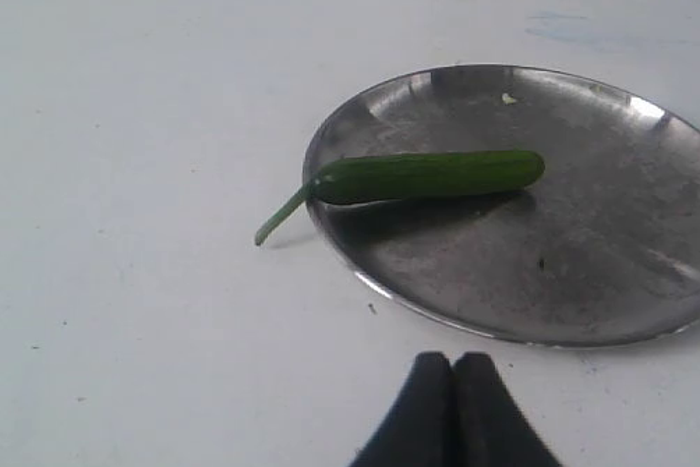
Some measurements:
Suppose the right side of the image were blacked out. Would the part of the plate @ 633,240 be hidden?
Yes
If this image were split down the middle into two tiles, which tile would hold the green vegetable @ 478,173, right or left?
Right
